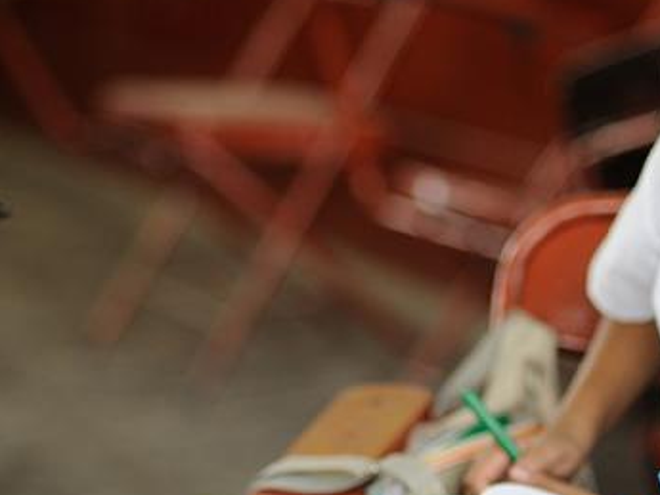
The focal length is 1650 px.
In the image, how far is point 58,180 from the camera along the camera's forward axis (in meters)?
5.49

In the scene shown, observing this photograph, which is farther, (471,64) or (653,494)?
(471,64)

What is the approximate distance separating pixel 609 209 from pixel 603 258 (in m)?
0.22

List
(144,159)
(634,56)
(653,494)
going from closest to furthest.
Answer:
(653,494), (634,56), (144,159)

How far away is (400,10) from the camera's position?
3.90m

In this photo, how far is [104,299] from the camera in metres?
4.34

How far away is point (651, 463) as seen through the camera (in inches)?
82.5

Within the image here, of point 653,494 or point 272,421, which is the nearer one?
point 653,494

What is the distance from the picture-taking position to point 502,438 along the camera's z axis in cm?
172

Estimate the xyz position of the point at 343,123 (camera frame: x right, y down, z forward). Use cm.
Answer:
(3, -27, 354)

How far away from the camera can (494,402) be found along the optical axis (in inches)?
72.8

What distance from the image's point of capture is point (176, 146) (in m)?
3.53

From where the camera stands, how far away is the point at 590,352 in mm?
1912

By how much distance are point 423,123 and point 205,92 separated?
1.90 feet

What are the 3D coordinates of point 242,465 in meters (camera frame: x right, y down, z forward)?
(-0.18, 0.45, 3.37)

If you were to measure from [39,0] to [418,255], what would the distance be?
2240mm

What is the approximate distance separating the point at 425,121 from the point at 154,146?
34.1 inches

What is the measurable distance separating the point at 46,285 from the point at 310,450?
2.80 meters

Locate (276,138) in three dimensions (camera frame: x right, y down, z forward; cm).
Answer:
(-11, -23, 354)

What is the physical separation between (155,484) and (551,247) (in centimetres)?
144

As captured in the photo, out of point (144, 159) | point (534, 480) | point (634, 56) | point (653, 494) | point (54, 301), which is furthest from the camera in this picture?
point (54, 301)

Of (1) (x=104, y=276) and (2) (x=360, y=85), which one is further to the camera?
(1) (x=104, y=276)

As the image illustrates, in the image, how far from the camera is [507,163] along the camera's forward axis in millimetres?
3855
